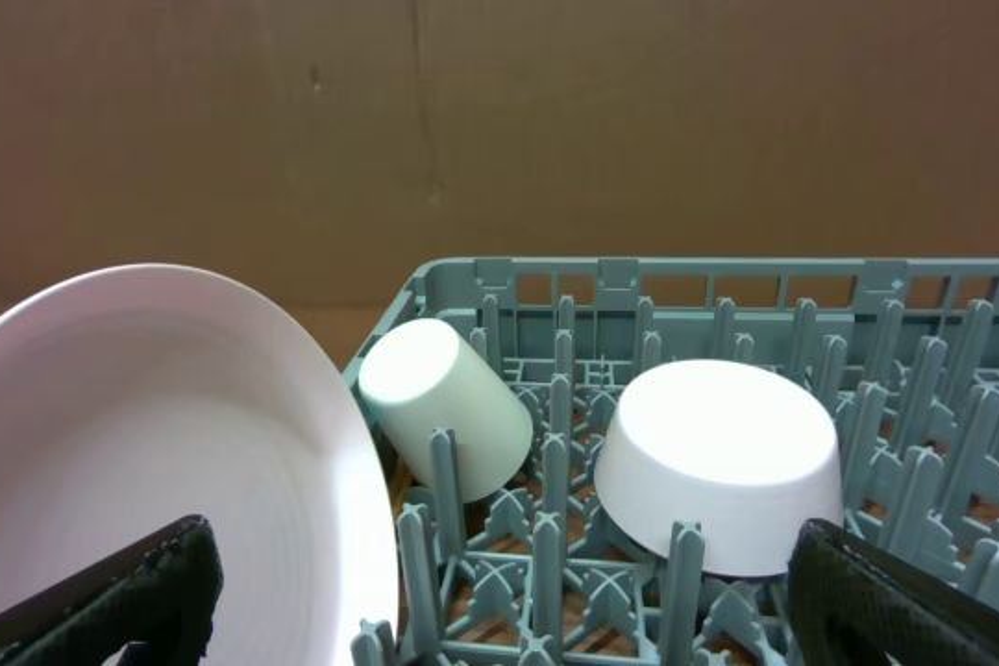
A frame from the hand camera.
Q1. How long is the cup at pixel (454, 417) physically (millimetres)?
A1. Approximately 104 mm.

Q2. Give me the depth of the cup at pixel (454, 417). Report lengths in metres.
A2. Approximately 0.296 m.

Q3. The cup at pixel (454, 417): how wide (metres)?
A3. Approximately 0.063 m.

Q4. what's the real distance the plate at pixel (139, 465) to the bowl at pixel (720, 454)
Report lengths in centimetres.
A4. Approximately 21.9 cm.

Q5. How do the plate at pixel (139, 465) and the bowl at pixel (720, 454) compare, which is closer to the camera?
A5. The plate.

